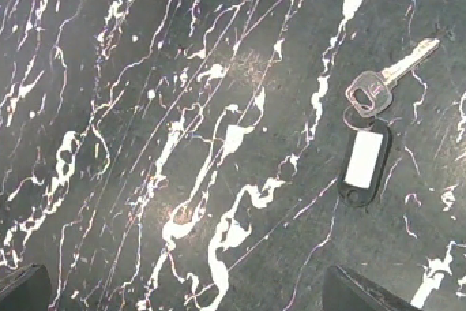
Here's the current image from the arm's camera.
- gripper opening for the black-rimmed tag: 2 cm
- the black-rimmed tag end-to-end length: 5 cm
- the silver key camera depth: 29 cm
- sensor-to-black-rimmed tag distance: 29 cm
